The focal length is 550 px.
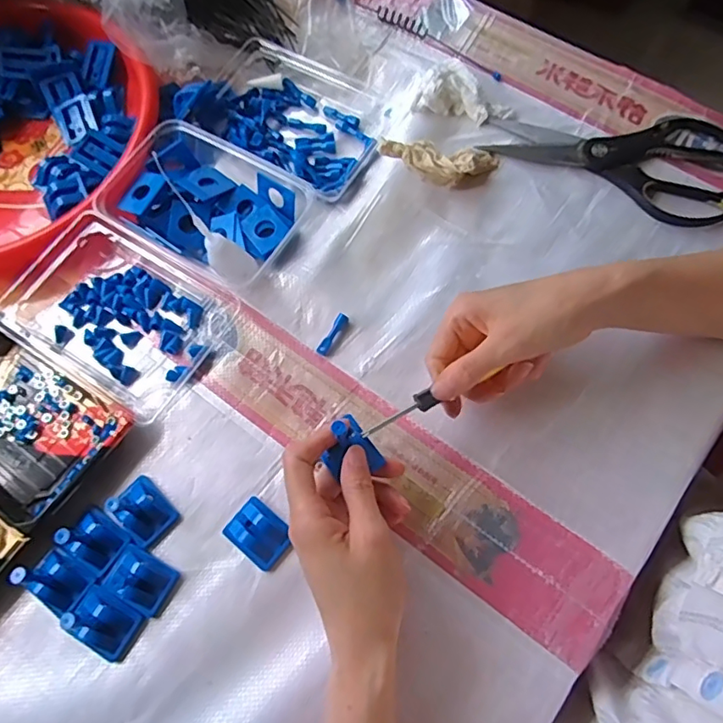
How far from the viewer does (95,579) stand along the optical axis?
15.50 inches

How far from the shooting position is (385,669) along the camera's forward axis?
0.309m

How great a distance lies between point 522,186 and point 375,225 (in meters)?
0.136

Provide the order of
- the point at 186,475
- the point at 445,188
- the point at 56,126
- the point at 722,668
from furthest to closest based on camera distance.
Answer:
the point at 56,126
the point at 445,188
the point at 186,475
the point at 722,668

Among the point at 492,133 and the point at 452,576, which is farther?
the point at 492,133

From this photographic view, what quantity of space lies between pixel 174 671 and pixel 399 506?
0.189 meters

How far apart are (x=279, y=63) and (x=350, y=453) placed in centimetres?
39.4

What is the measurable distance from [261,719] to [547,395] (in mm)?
298

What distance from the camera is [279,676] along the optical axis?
36.4cm

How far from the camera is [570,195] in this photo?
0.483 m

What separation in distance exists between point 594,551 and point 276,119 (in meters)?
0.465

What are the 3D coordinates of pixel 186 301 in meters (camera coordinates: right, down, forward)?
(-0.146, -0.050, 0.470)

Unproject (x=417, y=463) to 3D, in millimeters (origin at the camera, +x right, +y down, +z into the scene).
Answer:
(42, 76, 409)

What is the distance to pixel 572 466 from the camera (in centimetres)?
40.0

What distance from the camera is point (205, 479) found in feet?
1.376

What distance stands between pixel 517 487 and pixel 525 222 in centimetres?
22.7

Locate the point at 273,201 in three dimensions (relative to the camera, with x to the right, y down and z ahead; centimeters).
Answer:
(-7.7, -14.1, 49.4)

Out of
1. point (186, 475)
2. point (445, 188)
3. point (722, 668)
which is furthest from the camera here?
point (445, 188)

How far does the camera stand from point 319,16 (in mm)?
558

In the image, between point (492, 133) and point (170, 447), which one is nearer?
point (170, 447)

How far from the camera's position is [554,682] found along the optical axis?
0.349 metres

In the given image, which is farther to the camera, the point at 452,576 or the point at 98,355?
the point at 98,355

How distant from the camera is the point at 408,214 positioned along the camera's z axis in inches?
19.30
